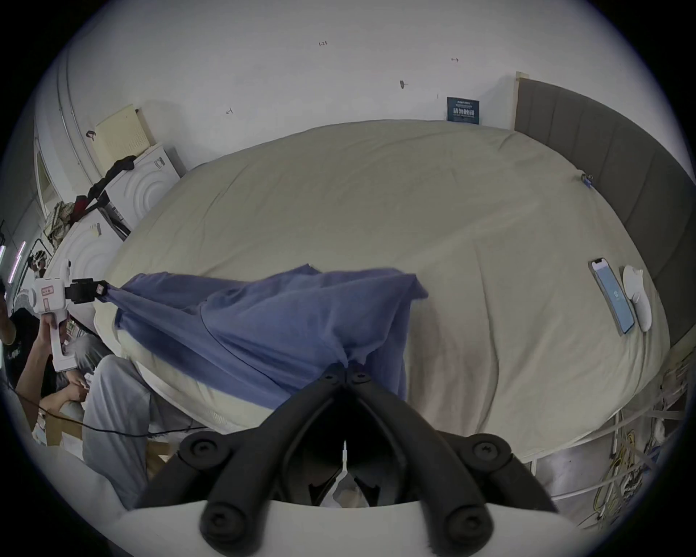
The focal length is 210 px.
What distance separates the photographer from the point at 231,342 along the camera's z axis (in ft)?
0.587

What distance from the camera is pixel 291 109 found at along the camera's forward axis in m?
0.832

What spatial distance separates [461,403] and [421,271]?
156 mm

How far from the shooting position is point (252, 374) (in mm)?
167

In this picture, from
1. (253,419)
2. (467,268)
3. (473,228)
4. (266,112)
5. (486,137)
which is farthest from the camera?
(266,112)

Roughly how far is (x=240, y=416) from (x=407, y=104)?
1.235 m

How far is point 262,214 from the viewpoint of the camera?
38.8cm

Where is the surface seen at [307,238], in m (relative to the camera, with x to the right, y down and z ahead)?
(-0.063, -0.062, 0.313)

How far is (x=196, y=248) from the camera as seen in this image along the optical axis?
0.375m

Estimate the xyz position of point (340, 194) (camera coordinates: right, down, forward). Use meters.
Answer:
(-0.014, -0.161, 0.373)

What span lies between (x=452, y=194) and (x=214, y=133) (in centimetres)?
145.9

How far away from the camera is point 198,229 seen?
16.66 inches

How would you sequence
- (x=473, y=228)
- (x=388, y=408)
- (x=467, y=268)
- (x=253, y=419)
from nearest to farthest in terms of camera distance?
(x=388, y=408) < (x=253, y=419) < (x=467, y=268) < (x=473, y=228)

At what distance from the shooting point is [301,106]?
0.816 meters

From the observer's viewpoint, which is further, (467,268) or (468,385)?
(467,268)

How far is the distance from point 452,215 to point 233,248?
0.380 metres

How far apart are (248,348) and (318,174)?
420 mm

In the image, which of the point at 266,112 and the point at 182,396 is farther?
the point at 266,112

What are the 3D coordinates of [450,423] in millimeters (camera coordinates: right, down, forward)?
(94, 131, 142)

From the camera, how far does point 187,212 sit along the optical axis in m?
0.526

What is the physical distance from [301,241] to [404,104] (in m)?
0.981

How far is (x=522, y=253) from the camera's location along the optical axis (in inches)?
8.83

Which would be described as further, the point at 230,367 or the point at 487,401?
the point at 230,367
